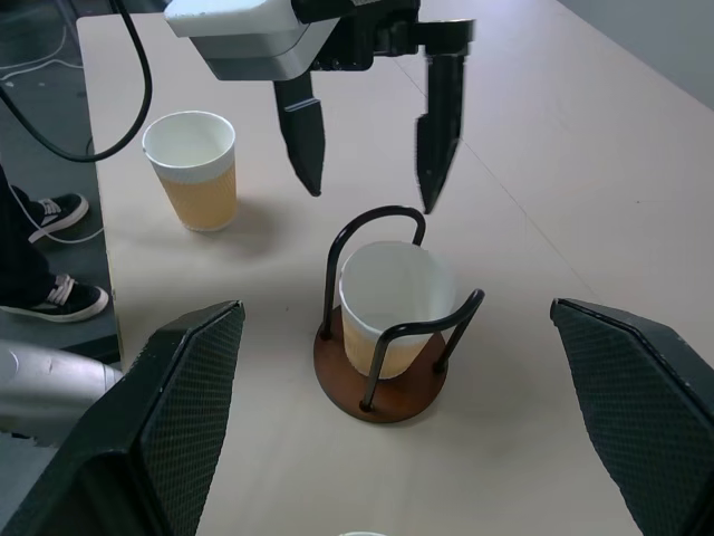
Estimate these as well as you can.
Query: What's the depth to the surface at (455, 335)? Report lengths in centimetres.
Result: 28.4 centimetres
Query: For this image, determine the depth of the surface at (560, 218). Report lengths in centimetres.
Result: 44.6 centimetres
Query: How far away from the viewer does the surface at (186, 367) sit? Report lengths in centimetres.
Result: 7.1 centimetres
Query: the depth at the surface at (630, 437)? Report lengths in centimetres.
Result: 7.5 centimetres
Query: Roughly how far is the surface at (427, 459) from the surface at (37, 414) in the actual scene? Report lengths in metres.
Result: 0.357 metres
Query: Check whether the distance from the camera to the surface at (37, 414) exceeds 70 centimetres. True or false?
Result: False
